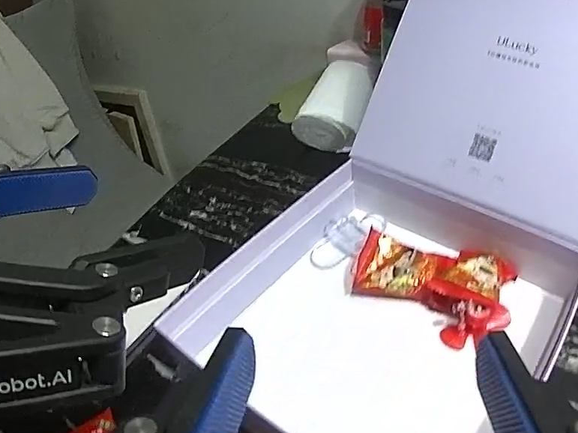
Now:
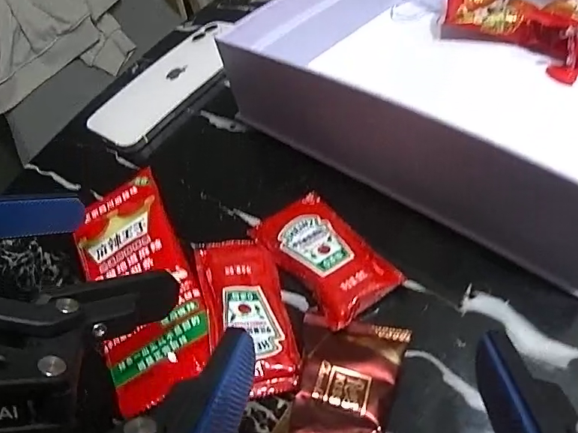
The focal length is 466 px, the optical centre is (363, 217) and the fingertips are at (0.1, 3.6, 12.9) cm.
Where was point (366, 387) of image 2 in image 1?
out of view
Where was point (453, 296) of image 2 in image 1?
out of view
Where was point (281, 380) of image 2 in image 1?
out of view
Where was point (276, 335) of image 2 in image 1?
out of view
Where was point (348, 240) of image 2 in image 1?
out of view
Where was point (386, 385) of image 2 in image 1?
out of view
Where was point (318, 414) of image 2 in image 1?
out of view
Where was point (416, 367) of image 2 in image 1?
out of view
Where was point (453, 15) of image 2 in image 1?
[362, 275]
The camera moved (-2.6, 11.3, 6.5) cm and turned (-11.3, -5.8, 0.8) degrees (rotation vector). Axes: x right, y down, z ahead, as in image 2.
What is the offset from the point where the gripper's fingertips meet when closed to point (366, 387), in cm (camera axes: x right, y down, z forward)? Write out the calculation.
Match in image 1: out of view, so can't triangulate
Estimated depth ≈ 15.7 cm
Right of the camera ≈ 0.1 cm
Down from the camera ≈ 6.0 cm
From the fingertips = (right, down, depth) - fingertips = (0.1, 6.0, 15.7) - (0.1, 3.6, 12.9) = (0.0, 2.4, 2.8) cm
Between the fingers? no
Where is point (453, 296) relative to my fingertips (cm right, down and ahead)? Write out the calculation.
Match in image 1: out of view, so can't triangulate
Estimated depth ≈ 18.9 cm
Right of the camera = (x - centre x) * depth / focal length = (453 - 363) * 18.9 / 466 = 3.7 cm
Down from the camera = (y - centre y) * depth / focal length = (296 - 217) * 18.9 / 466 = 3.2 cm
From the fingertips = (right, down, depth) - fingertips = (3.7, 3.2, 18.9) - (0.1, 3.6, 12.9) = (3.6, -0.4, 6.0) cm
Between the fingers? no
